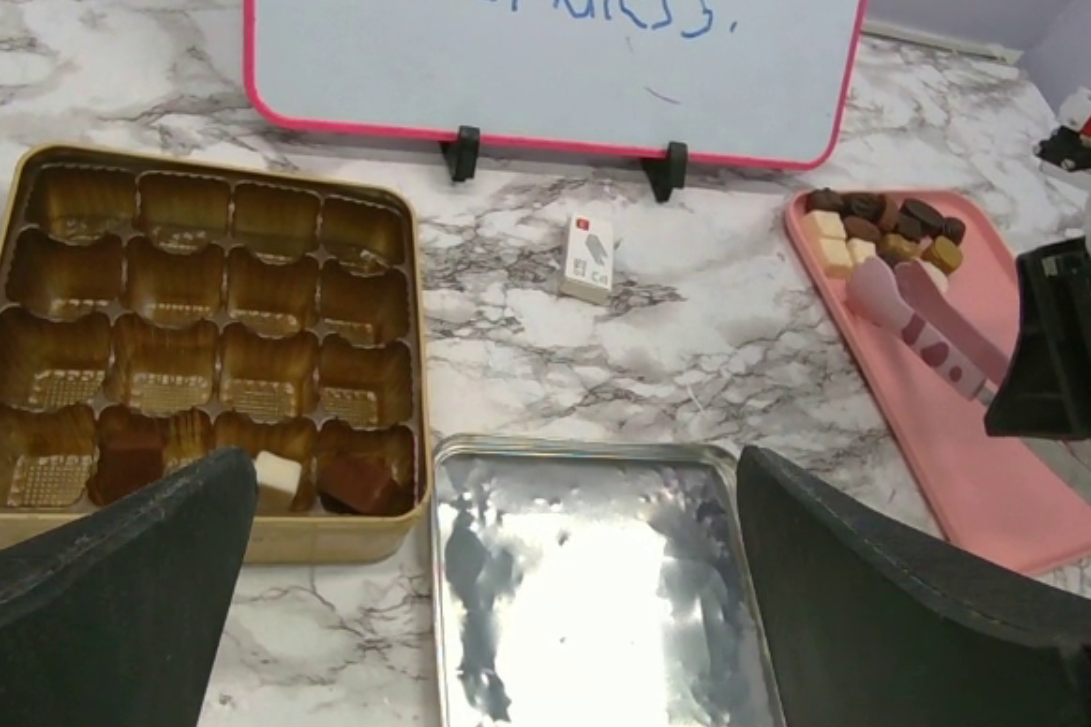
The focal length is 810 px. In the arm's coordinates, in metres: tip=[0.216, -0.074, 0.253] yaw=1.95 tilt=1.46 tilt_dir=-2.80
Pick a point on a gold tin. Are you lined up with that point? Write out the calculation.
Gold tin: pixel (201, 315)
Going straight down, the gripper lands at: (326, 705)
Offset right in the image ~ -0.084 m
Offset up in the image ~ 0.169 m
Image right, in the arm's axes = (cos(yaw), sin(yaw)) = (cos(1.95), sin(1.95)) = (-0.370, 0.929)
Image up, in the arm's axes = (-sin(yaw), cos(yaw)) = (-0.929, -0.370)
Move = offset right * image right + offset up * image up = -0.084 * (-0.370, 0.929) + 0.169 * (-0.929, -0.370) = (-0.126, -0.141) m
Target = tip + move = (0.216, -0.074) + (-0.126, -0.141) = (0.090, -0.215) m
Length of the move = sqrt((-0.126)**2 + (-0.141)**2) = 0.189 m
Lined up (within 0.02 m)? 0.189 >= 0.02, so no
